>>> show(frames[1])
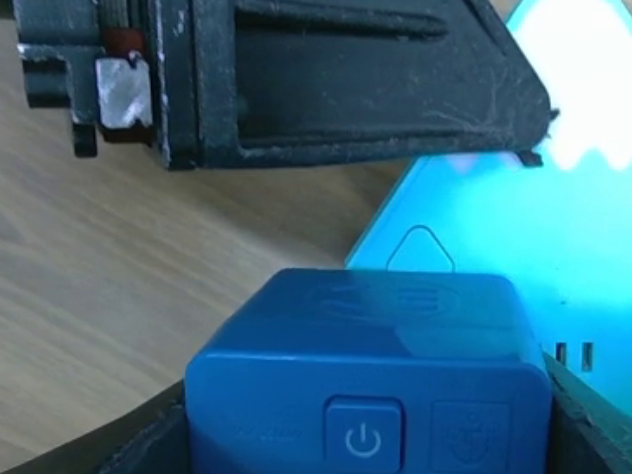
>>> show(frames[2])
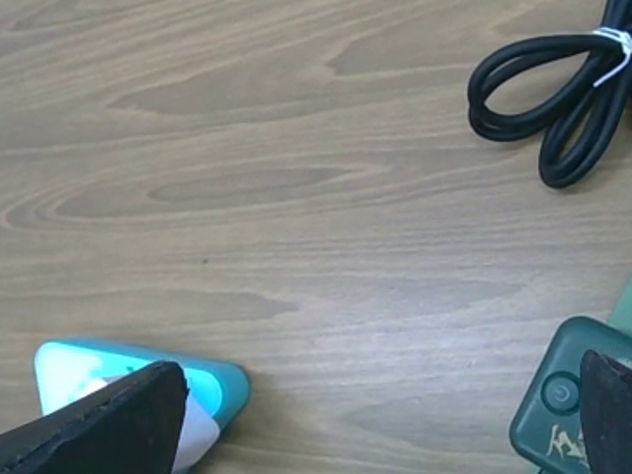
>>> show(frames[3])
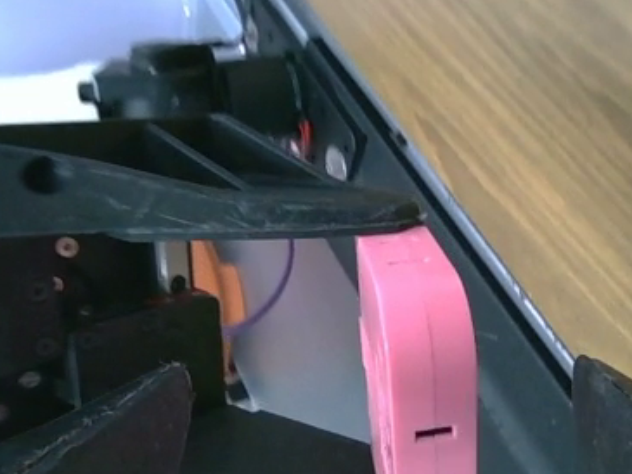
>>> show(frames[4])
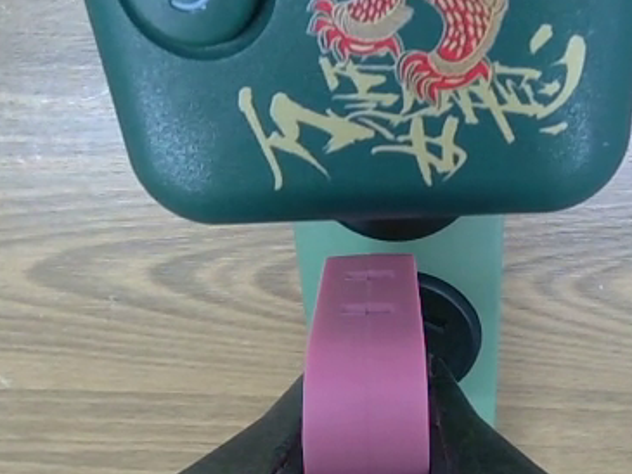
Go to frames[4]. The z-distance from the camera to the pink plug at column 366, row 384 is 4 inches.
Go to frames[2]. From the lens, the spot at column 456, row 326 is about 14 inches away.
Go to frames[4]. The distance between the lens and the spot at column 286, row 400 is 5 inches.
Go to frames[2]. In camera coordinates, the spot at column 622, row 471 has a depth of 4 inches.
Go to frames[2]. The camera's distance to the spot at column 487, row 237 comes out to 14 inches.
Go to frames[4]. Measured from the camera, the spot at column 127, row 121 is 3 inches away.
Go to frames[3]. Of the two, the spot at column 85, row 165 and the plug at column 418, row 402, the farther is the spot at column 85, row 165.
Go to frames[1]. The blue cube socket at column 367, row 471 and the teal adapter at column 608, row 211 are 3 inches apart.
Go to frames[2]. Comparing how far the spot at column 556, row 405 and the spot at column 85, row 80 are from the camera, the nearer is the spot at column 556, row 405.
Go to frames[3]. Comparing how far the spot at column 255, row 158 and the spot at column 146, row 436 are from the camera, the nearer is the spot at column 146, row 436.
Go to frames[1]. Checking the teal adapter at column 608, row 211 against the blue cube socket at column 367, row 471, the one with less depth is the blue cube socket.
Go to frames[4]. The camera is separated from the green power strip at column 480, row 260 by 6 inches.
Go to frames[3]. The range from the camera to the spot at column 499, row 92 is 13 inches.
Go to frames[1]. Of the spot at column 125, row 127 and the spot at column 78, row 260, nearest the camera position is the spot at column 125, row 127.
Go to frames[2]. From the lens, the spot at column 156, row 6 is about 21 inches away.
